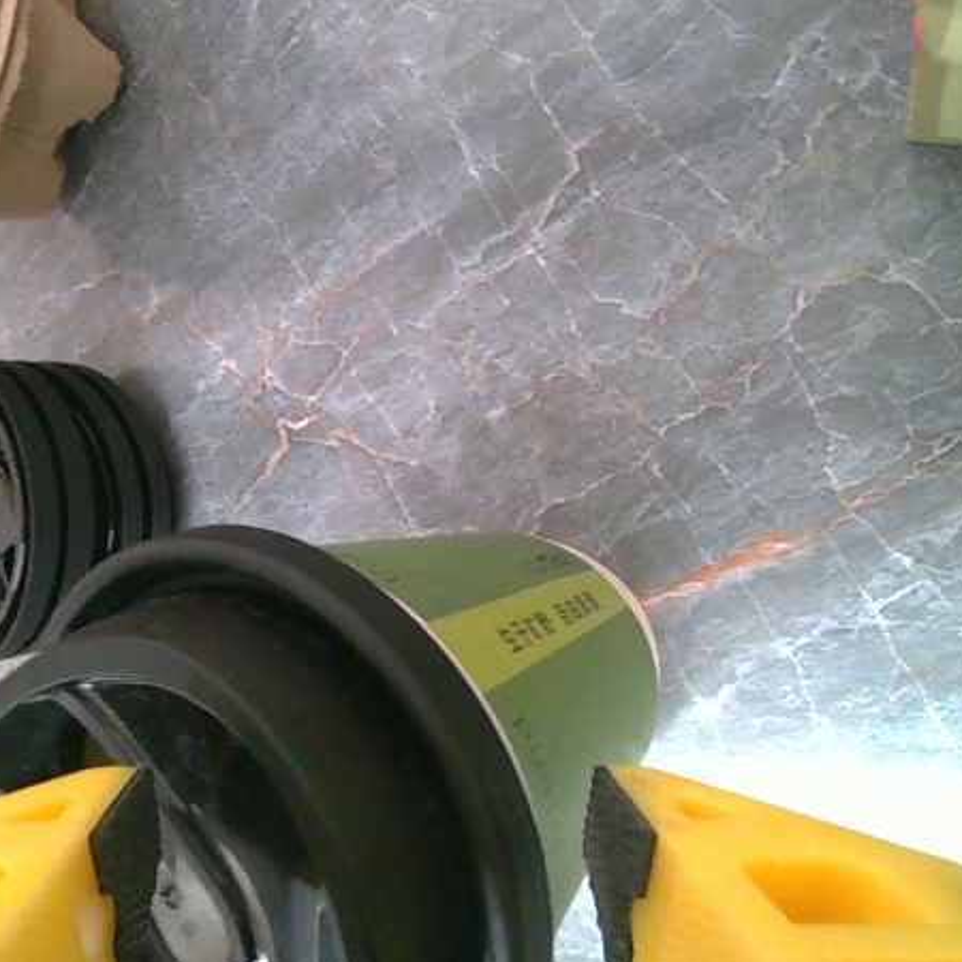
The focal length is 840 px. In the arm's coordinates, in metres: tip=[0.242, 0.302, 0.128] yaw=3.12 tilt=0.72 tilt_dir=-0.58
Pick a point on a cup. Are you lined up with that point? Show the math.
Cup: pixel (531, 646)
Going straight down, the gripper lands at: (371, 803)
Error right in the picture ≈ 0.000 m
Error up in the picture ≈ 0.008 m
Picture right, in the arm's axes = (cos(yaw), sin(yaw)) = (cos(3.12), sin(3.12)) = (-1.000, 0.022)
Picture up, in the arm's axes = (-sin(yaw), cos(yaw)) = (-0.022, -1.000)
Move = error right * picture right + error up * picture up = 0.000 * (-1.000, 0.022) + 0.008 * (-0.022, -1.000) = (0.000, -0.008) m
Goal = tip + move = (0.242, 0.302) + (0.000, -0.008) = (0.242, 0.294) m
Length of the move = sqrt(0.000^2 + (-0.008)^2) = 0.008 m
Lined up (within 0.02 m)? 0.008 < 0.02, so yes
